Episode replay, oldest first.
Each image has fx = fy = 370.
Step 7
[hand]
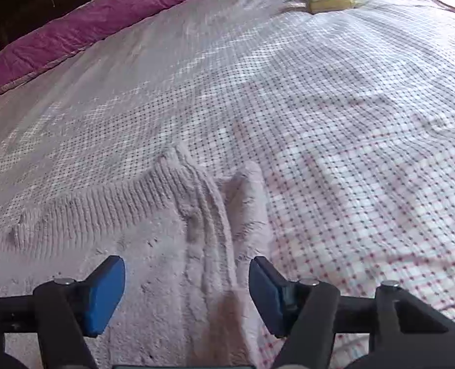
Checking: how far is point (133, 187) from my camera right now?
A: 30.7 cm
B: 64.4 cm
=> A
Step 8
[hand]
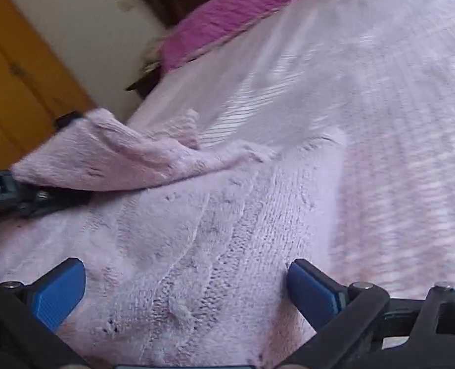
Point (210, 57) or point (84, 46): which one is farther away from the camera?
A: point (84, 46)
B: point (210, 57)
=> A
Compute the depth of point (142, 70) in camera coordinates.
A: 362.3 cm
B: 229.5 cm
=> B
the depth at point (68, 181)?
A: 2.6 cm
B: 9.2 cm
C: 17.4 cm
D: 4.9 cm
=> C
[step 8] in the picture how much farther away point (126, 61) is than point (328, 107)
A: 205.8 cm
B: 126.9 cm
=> A
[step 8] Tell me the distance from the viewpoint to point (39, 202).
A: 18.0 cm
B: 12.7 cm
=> A
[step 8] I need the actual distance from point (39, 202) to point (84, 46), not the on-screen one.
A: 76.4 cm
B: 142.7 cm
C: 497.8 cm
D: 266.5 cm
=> D
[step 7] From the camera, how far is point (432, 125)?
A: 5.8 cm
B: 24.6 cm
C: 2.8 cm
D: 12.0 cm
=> B
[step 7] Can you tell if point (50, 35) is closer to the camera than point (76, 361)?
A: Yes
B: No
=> B
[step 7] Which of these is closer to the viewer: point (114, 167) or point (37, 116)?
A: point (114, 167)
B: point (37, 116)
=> A
